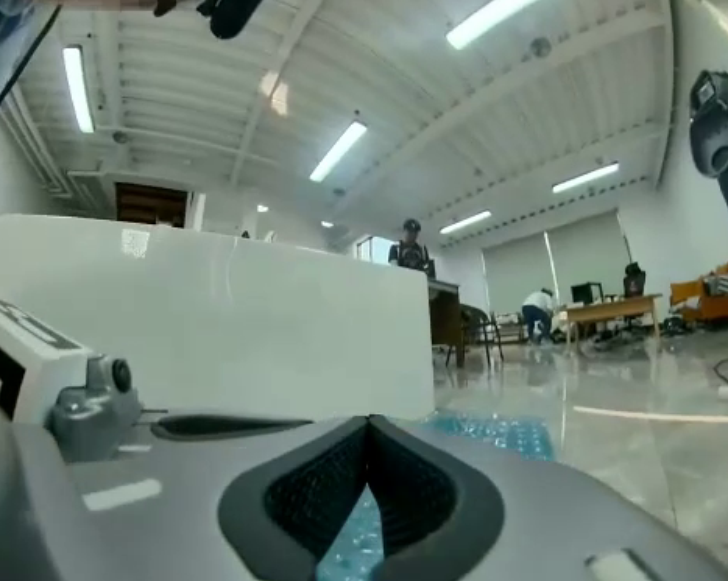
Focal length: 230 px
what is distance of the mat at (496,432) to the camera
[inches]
22.7
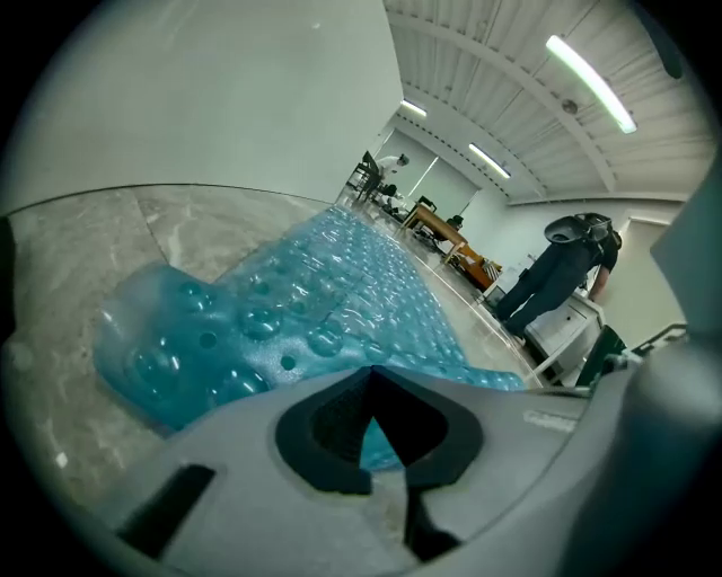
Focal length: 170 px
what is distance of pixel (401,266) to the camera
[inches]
21.3
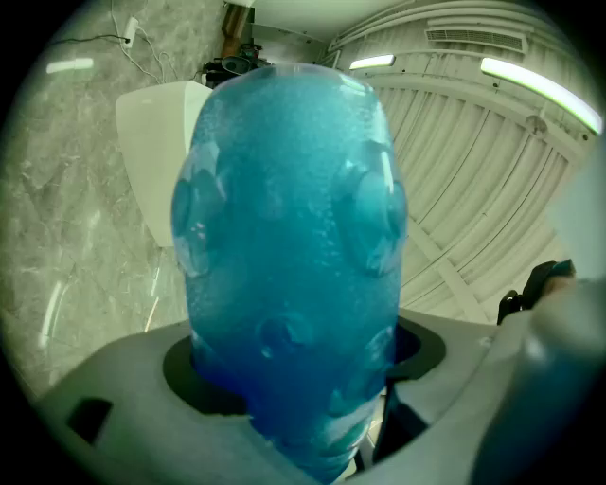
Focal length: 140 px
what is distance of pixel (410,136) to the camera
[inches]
54.5
